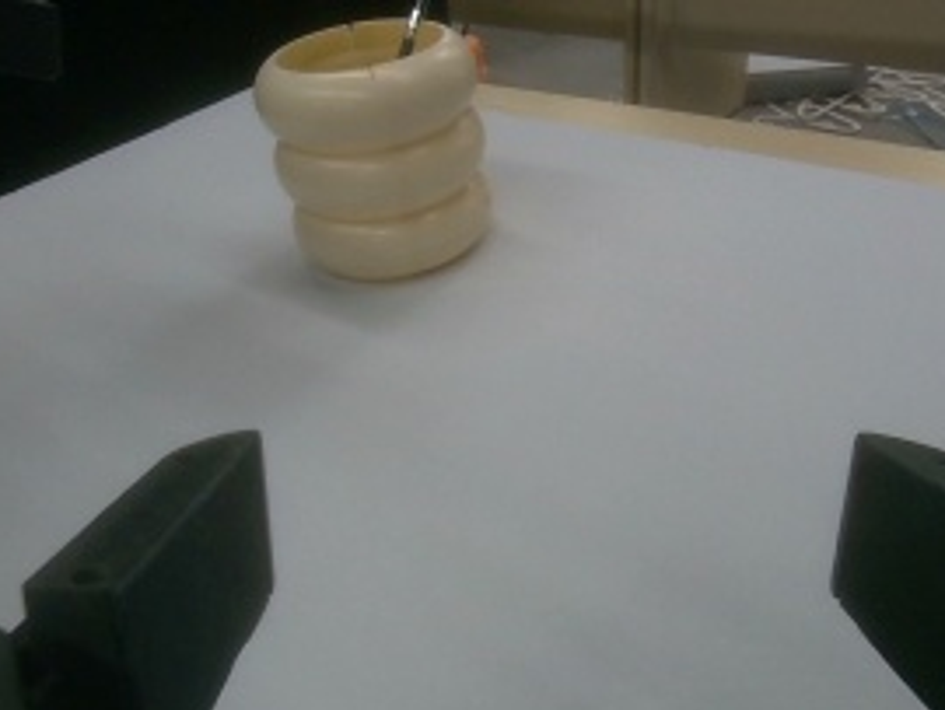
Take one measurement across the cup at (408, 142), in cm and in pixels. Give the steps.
Actual size ≈ 9.9 cm
Opposite edges: (278, 175), (481, 124)
Size in pixels = √((481 − 278)² + (175 − 124)²) = 209 px
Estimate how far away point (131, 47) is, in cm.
60.0
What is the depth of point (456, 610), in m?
0.230
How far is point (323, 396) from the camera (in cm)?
31.4
